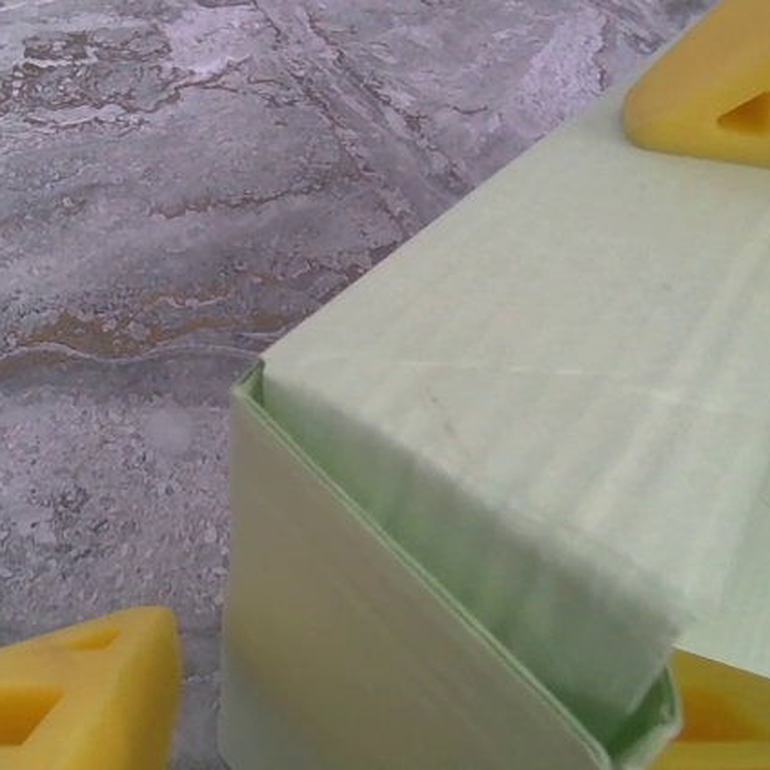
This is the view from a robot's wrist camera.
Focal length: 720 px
To line the gripper up with the paper box located at (463, 541), it needs to move 0.009 meters right.
Seen from the hand camera, aiming at the paper box located at (463, 541) calls for a shift up.
